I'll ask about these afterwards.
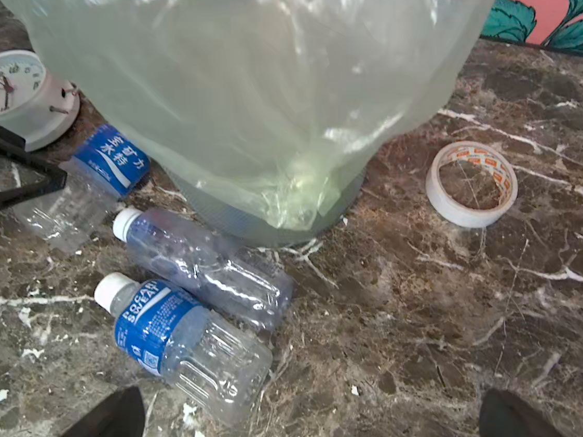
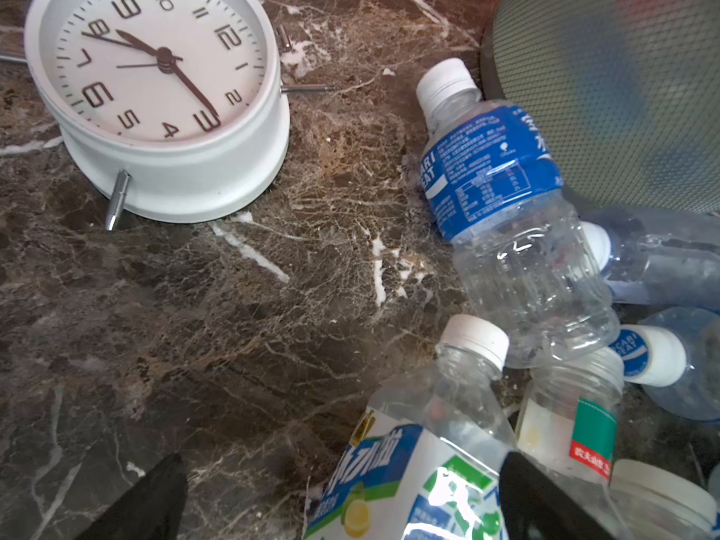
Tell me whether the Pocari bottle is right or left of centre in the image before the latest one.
left

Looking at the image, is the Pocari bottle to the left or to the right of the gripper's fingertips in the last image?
right

